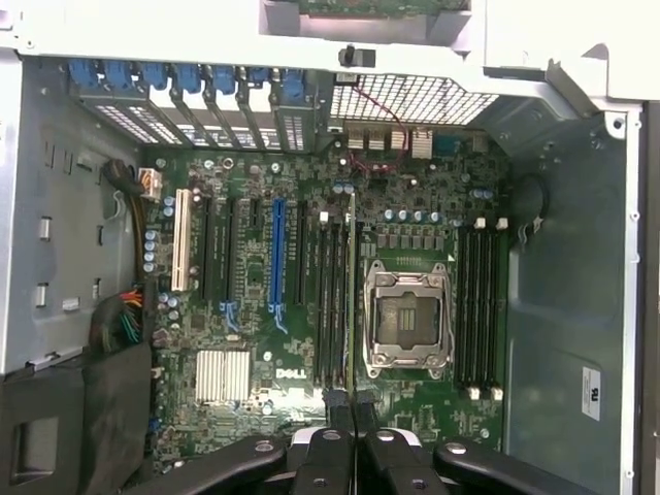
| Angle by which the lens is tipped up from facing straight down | 4° |
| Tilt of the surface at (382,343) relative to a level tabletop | 8° |
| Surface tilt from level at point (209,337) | 1° |
